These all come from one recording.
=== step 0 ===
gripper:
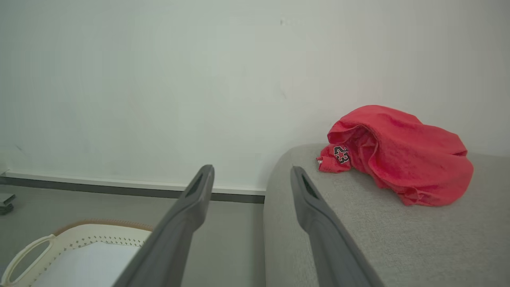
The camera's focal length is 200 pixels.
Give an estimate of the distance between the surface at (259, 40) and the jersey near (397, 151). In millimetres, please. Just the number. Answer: 406
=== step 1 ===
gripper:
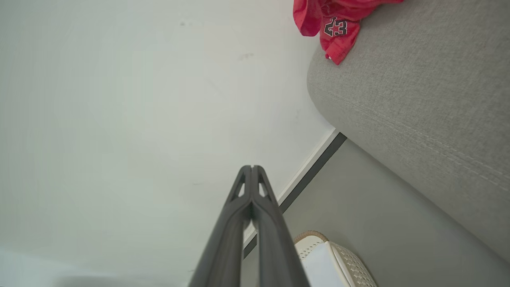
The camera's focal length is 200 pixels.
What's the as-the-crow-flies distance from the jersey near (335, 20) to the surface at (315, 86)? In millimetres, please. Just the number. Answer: 124
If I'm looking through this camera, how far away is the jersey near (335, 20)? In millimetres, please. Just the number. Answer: 261
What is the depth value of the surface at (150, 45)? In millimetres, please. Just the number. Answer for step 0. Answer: 493
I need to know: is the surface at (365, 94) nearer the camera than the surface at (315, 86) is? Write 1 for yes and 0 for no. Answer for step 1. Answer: 1
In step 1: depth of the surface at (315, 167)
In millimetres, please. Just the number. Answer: 703
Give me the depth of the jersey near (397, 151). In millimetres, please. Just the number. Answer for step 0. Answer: 277
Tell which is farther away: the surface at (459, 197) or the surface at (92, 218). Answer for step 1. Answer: surface at (92, 218)
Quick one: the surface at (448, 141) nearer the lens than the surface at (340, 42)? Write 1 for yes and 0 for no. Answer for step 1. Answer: 1
